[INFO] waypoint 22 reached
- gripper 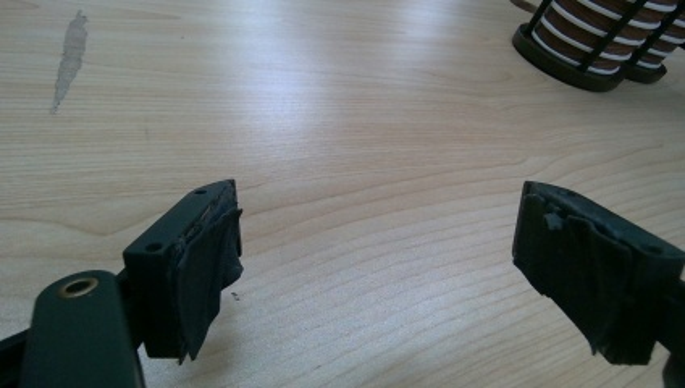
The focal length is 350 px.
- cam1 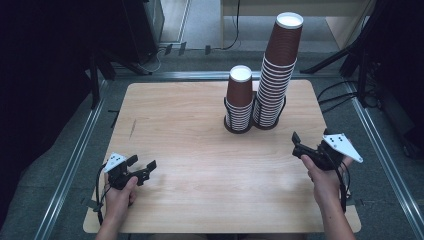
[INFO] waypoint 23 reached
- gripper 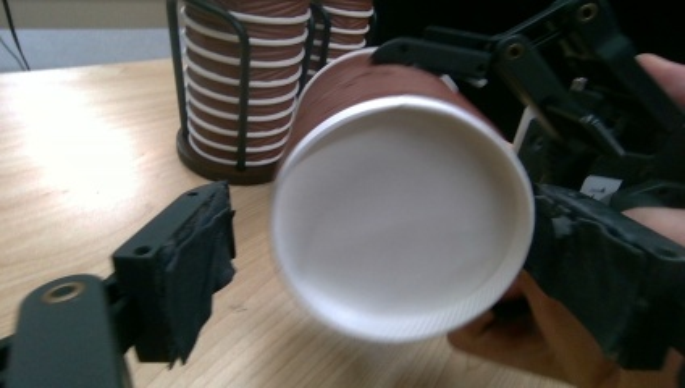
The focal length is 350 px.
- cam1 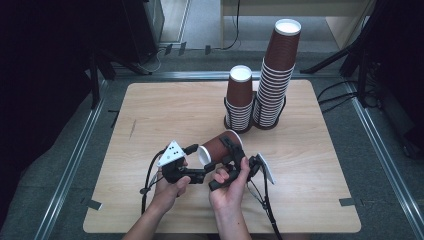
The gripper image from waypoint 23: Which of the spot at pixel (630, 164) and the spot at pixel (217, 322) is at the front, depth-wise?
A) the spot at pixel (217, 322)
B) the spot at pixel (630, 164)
B)
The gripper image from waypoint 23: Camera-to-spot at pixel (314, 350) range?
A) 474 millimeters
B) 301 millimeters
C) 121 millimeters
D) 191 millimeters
D)
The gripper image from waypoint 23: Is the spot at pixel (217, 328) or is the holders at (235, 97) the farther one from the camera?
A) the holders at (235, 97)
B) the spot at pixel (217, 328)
A)
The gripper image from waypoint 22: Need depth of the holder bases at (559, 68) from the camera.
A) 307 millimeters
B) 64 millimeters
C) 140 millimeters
A)
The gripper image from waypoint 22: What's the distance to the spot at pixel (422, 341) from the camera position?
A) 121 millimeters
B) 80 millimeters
A)
